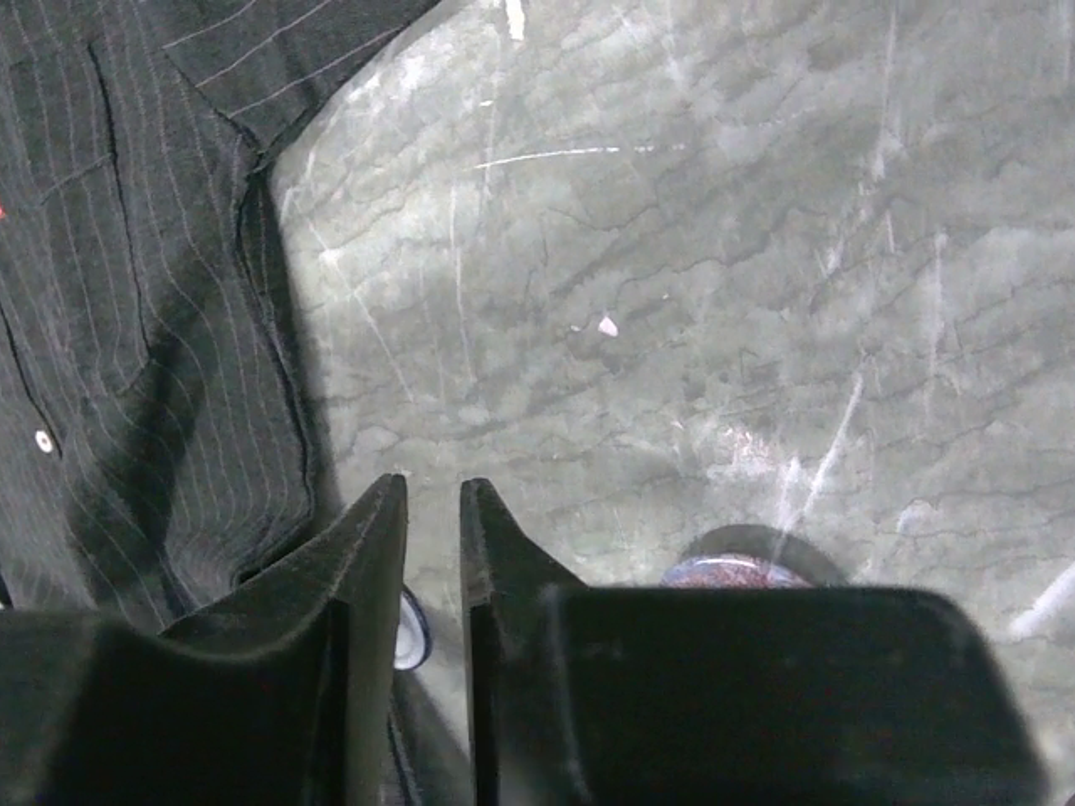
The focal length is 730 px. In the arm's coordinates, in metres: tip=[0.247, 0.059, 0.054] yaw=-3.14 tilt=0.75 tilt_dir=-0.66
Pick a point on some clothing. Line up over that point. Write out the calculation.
Clothing: pixel (10, 239)
Spot straight below the gripper: (547, 412)
Gap right in the picture ≈ -0.253 m
Gap up in the picture ≈ 0.011 m
Picture right, in the arm's axes = (cos(yaw), sin(yaw)) = (cos(-3.14), sin(-3.14)) = (-1.000, -0.002)
Picture up, in the arm's axes = (-sin(yaw), cos(yaw)) = (0.002, -1.000)
Move = gap right · picture right + gap up · picture up = -0.253 · (-1.000, -0.002) + 0.011 · (0.002, -1.000) = (0.253, -0.010) m
New position = tip + move = (0.247, 0.059) + (0.253, -0.010) = (0.500, 0.049) m
Length of the move = √(0.253² + (-0.010)²) = 0.253 m
Lined up before the move (within 0.02 m)? 0.253 ≥ 0.02, so no
